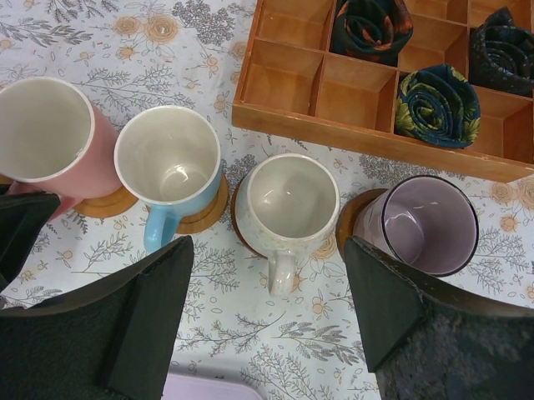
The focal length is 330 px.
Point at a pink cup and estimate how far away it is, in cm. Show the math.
Location: (58, 139)
Endpoints: (60, 80), (60, 213)
Size in the image = 213 - 80 = 133 px
Real size: about 11.1 cm
Depth = focal length * real size / size in the image = 330 * 11.1 / 133 = 27.5 cm
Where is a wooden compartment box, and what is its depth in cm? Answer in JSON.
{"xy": [303, 92], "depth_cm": 39.8}
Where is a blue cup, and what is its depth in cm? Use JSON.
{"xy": [168, 147], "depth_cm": 31.5}
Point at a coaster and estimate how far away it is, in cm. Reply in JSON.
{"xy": [360, 202], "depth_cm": 36.5}
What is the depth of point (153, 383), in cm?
10.0
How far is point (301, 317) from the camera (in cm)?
34.0
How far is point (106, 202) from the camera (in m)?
0.341
